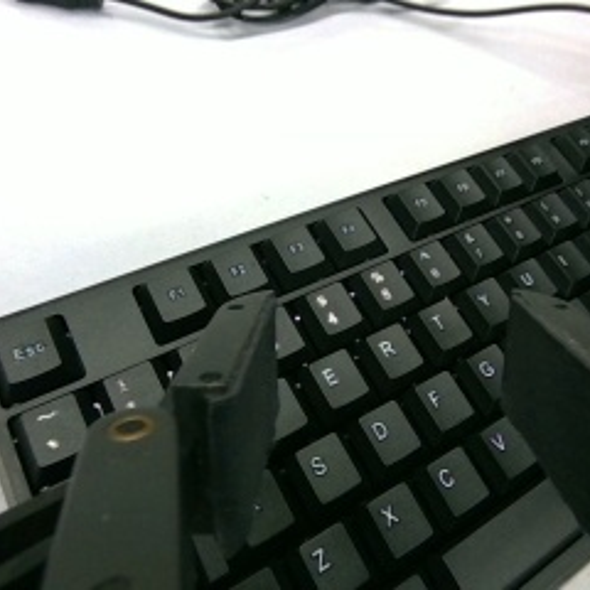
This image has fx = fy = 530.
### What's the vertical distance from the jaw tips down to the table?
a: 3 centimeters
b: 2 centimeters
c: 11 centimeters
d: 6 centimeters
d

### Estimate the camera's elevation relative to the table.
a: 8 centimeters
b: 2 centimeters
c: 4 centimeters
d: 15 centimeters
d

